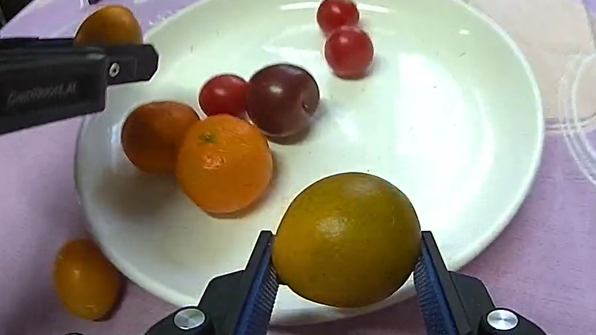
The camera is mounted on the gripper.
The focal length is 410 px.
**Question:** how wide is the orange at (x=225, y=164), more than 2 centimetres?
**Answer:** yes

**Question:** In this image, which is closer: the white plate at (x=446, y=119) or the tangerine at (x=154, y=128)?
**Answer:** the tangerine

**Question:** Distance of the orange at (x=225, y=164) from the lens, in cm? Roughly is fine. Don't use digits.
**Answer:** seventeen centimetres

